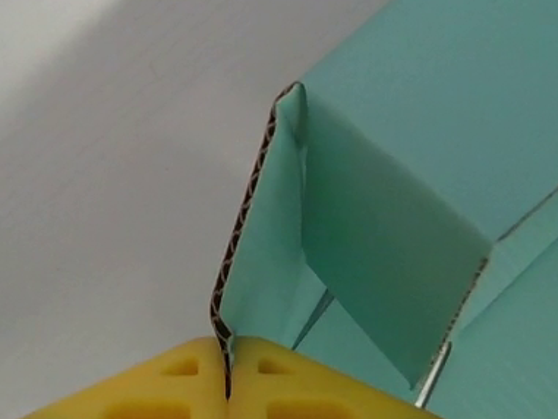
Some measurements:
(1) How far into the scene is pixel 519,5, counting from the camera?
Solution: Approximately 8.9 cm
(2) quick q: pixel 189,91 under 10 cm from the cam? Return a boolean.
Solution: False
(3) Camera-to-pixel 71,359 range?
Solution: Approximately 17.0 cm
